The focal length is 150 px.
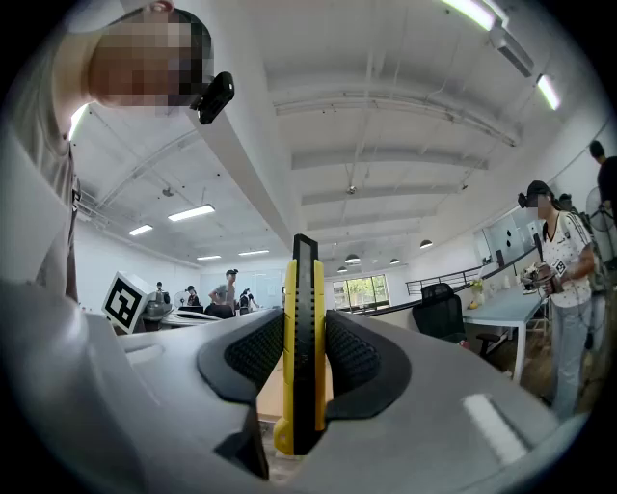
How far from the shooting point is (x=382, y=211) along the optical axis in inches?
195.02

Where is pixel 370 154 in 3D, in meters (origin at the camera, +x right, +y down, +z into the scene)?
(1.229, -1.732, 2.510)

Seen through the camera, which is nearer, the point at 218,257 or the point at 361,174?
the point at 361,174

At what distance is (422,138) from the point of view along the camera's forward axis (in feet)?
6.86

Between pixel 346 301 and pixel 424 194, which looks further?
pixel 346 301

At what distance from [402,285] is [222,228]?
8083 millimetres

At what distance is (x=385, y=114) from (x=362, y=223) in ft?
12.27

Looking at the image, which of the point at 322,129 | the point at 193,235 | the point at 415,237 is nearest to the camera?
the point at 322,129

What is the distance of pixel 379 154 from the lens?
2.50 meters

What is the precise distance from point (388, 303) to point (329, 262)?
3.51m

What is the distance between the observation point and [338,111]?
166.0 cm

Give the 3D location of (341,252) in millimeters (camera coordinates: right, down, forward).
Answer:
(1605, 493, 6950)

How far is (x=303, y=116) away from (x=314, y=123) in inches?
9.21

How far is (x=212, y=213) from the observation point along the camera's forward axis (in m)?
3.89

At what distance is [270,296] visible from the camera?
5.65 meters

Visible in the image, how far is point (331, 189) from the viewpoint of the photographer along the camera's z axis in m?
3.68

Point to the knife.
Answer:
[303,288]

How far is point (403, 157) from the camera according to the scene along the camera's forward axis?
8.101 ft
